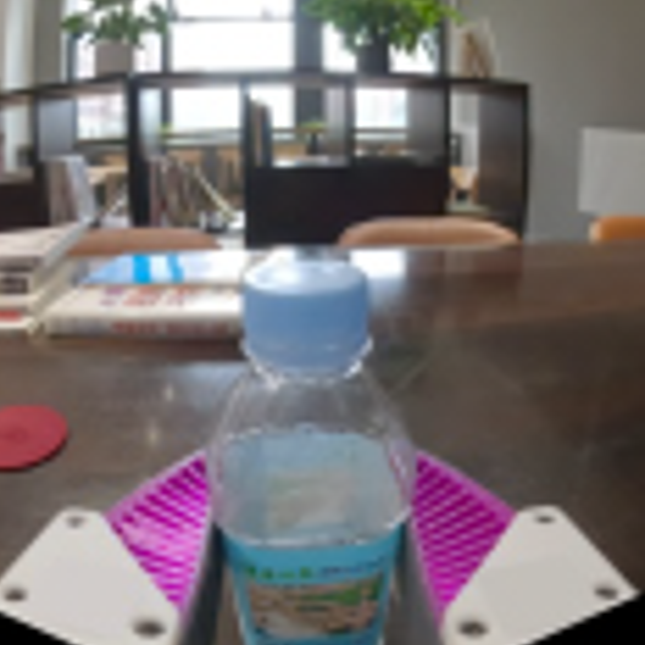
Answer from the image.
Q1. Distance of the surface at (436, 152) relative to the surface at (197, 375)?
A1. roughly 163.3 centimeters

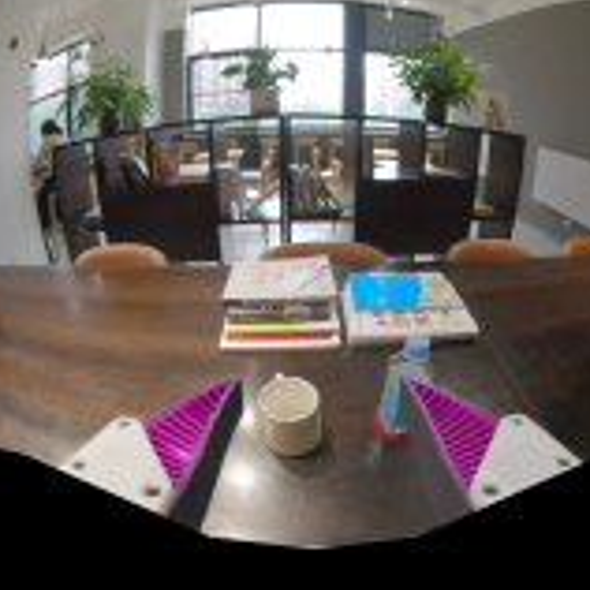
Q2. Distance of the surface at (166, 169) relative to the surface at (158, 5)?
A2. roughly 505.2 centimeters

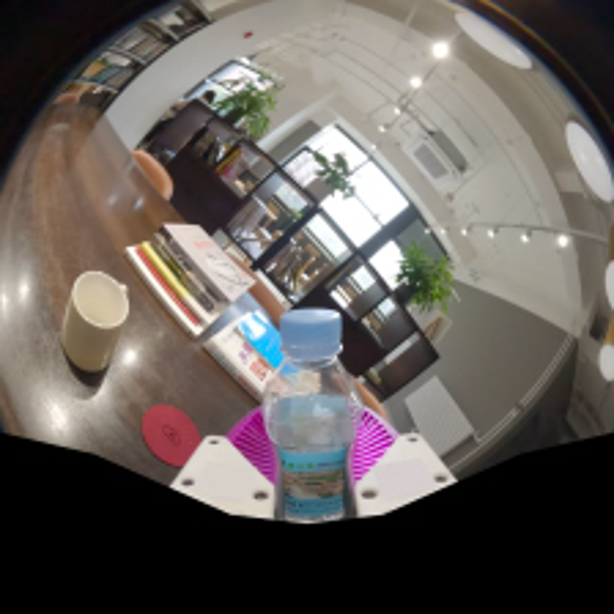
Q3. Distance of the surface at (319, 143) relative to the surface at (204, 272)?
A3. roughly 615.2 centimeters

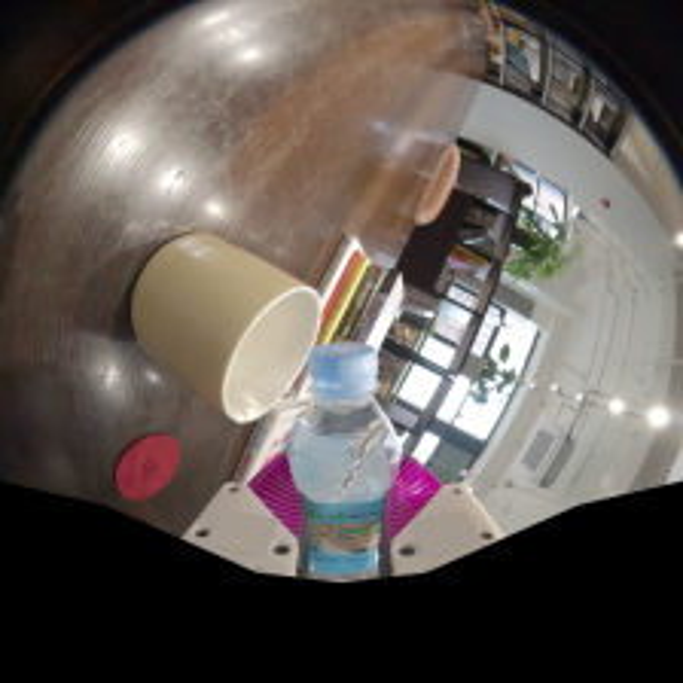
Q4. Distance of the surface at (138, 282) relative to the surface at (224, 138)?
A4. roughly 10.0 centimeters

